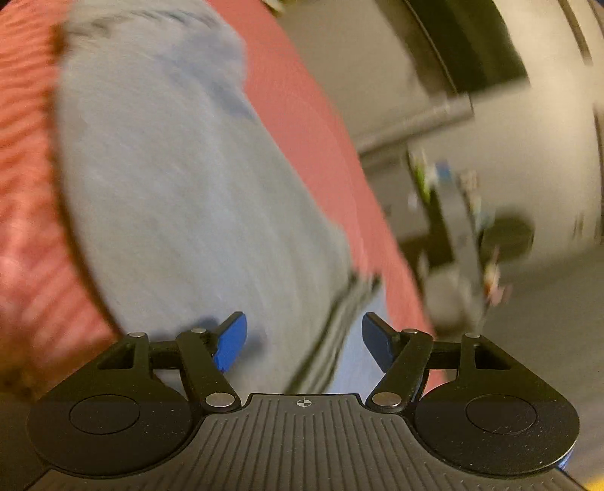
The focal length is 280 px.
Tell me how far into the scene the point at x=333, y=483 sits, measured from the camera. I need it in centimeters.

Close to 4.0 cm.

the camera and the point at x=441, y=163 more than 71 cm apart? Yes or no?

Yes

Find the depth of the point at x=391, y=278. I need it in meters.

Approximately 0.571 m.

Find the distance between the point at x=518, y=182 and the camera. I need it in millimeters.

The point at x=518, y=182 sits about 1517 mm away.

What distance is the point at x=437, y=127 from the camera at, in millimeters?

It's roughly 1550 mm from the lens.

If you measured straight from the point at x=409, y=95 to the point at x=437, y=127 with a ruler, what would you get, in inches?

That's roughly 11.4 in.

